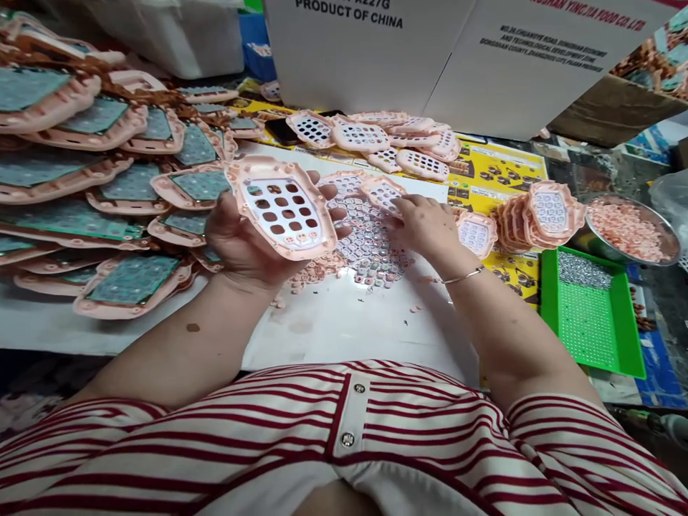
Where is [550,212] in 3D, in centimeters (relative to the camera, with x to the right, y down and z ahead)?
(31.1, -9.1, 30.7)

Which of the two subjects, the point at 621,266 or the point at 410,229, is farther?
the point at 621,266

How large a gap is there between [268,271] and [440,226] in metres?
0.211

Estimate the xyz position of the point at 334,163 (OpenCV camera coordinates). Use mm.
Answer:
(-14, -222, 417)

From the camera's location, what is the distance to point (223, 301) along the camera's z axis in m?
0.235

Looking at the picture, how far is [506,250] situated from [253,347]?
1.453ft

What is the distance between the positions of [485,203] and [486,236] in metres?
0.134

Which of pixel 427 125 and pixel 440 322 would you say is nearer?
pixel 440 322

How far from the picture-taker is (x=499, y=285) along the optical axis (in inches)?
9.30

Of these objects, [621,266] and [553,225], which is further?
[621,266]

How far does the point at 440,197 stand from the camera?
0.418 m

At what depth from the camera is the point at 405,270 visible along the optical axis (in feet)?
1.120

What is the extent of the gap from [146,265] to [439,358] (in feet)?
1.248

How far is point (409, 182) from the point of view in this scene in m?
0.428

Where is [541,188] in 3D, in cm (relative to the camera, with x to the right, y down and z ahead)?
(30.0, -13.9, 31.2)

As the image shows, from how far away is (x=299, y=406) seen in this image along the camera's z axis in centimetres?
19.0

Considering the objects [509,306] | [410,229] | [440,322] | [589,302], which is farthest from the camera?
[589,302]

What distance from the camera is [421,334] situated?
0.309 metres

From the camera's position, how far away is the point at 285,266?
244mm

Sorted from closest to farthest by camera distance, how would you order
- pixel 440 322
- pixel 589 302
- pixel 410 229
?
pixel 410 229
pixel 440 322
pixel 589 302

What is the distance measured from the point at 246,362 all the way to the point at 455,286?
270 mm

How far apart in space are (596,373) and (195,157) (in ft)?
2.281

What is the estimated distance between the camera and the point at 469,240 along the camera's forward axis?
0.349m
